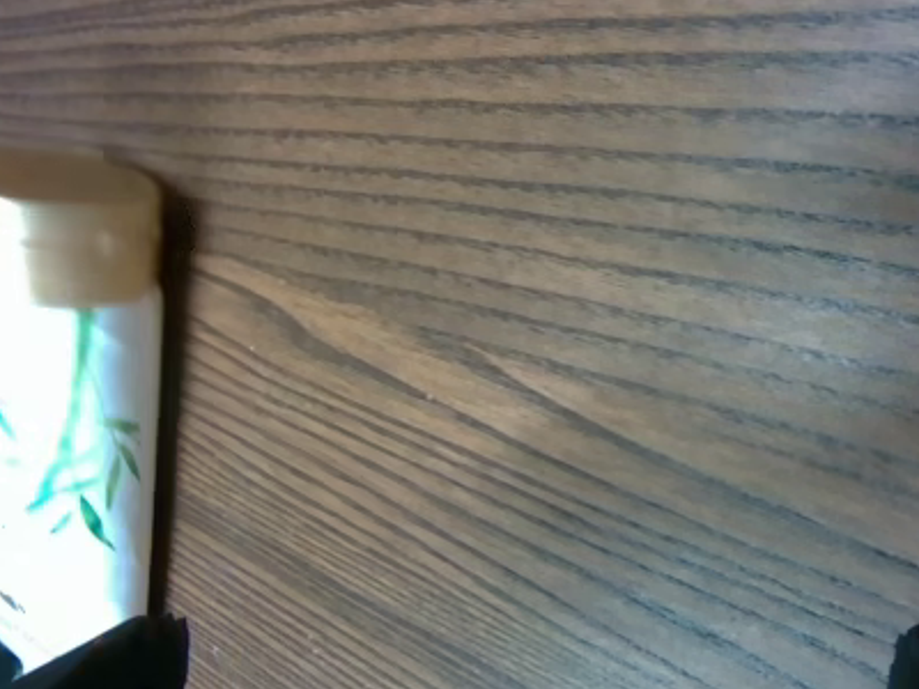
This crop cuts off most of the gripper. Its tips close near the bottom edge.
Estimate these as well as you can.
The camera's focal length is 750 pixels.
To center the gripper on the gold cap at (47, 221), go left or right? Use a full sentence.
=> For alignment with the gold cap at (47, 221), the direction of travel is left.
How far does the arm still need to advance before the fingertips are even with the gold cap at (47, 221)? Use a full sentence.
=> The remaining forward travel before the fingers are even with the gold cap at (47, 221) is 9.8 cm.
